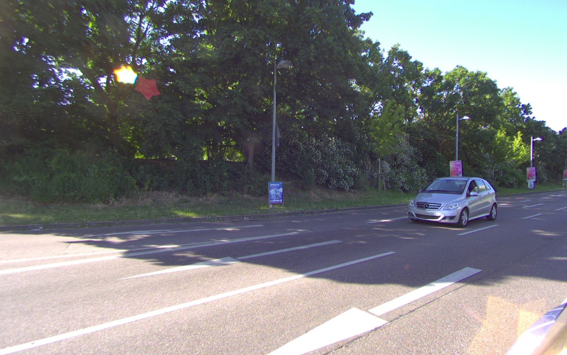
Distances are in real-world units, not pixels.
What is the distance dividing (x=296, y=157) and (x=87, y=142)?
438 inches

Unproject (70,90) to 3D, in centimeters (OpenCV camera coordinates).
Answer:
(-764, -299, 1123)

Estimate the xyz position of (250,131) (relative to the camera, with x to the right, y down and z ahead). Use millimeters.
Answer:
(-1596, -2131, 15327)

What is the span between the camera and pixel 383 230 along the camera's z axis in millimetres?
9228

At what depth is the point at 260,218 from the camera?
12.0 metres

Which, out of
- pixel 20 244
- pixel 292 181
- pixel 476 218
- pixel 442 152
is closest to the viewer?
pixel 20 244

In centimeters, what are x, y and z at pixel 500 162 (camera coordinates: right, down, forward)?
(2992, -192, 4390)

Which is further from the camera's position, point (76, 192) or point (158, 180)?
point (158, 180)

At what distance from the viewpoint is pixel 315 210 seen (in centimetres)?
1387

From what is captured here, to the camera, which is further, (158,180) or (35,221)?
(158,180)

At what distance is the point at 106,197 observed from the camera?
12.1 m

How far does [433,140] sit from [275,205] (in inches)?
963

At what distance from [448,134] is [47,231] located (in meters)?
31.9

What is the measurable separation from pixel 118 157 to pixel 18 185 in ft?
12.1

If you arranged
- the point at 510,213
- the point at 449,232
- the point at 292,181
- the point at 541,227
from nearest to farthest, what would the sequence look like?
the point at 449,232 < the point at 541,227 < the point at 510,213 < the point at 292,181

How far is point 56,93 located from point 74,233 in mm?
8497

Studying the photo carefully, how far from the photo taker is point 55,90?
13.7 m

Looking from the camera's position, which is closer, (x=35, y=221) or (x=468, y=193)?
(x=35, y=221)

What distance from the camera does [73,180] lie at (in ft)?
39.2

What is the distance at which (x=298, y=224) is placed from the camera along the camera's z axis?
1045cm

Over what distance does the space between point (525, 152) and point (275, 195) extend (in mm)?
44277

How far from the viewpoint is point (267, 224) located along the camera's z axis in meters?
10.2

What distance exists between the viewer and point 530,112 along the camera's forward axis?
48743 millimetres
